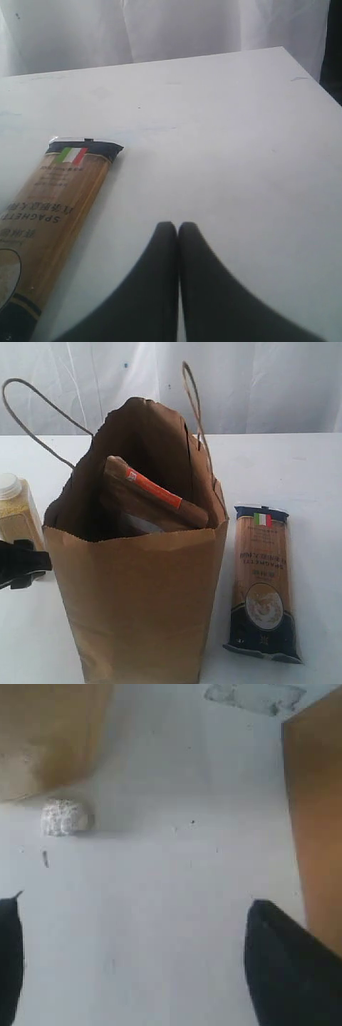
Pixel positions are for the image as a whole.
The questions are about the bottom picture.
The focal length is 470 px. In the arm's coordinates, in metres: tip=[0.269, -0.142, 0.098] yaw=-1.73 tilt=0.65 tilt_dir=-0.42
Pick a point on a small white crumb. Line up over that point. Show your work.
Small white crumb: at (63, 817)
Going straight down, the gripper lands at: (95, 935)
Offset right in the picture ≈ -0.015 m
Offset up in the picture ≈ 0.049 m
Picture right, in the arm's axes = (cos(yaw), sin(yaw)) = (cos(-1.73), sin(-1.73)) = (-0.159, -0.987)
Picture up, in the arm's axes = (-sin(yaw), cos(yaw)) = (0.987, -0.159)
Move = offset right × picture right + offset up × picture up = -0.015 × (-0.159, -0.987) + 0.049 × (0.987, -0.159) = (0.051, 0.007) m
Target = tip + move = (0.269, -0.142) + (0.051, 0.007) = (0.320, -0.135) m
Length of the move = √(0.051² + 0.007²) = 0.051 m
Lined up already (within 0.02 m)? 0.051 ≥ 0.02, so no
